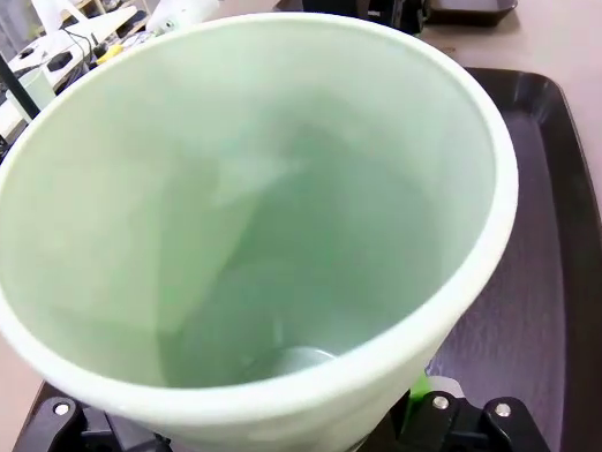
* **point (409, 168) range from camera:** 10.3 centimeters.
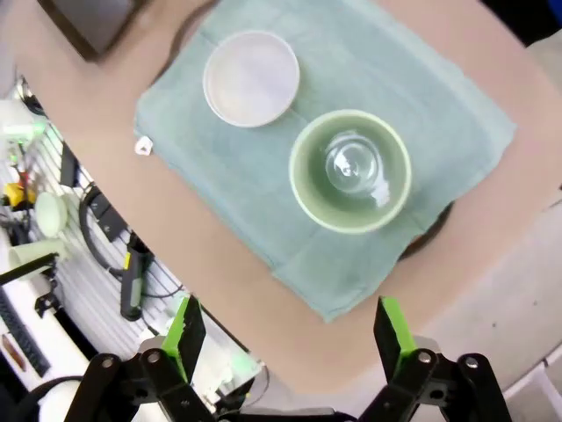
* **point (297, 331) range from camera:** 43.9 centimeters.
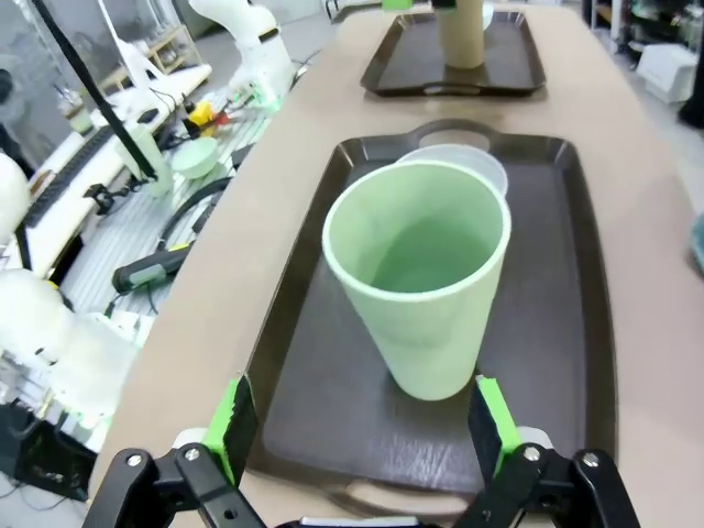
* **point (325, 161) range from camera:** 50.8 centimeters.
